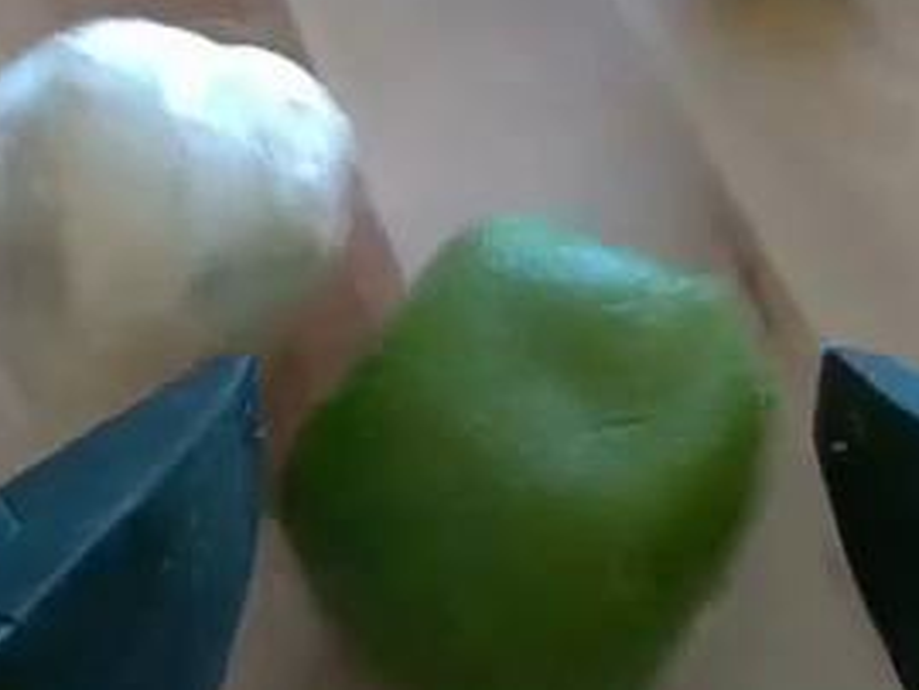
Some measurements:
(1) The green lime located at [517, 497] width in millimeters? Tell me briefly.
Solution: Best guess: 39 mm.
